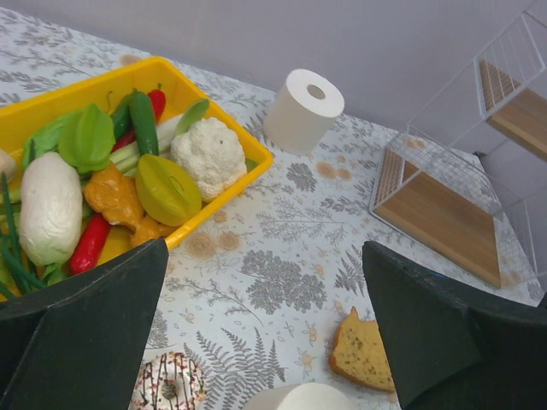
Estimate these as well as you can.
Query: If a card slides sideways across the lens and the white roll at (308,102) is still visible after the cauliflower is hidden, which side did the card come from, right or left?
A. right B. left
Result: B.
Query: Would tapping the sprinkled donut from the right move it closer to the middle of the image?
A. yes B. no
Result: B.
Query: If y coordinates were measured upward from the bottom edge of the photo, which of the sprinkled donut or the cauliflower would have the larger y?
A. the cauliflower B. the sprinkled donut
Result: A.
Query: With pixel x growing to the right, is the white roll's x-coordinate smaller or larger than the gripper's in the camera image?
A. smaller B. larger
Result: B.
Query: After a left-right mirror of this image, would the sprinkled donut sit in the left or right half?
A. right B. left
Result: A.
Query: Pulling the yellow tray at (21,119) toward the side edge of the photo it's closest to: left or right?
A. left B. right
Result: A.
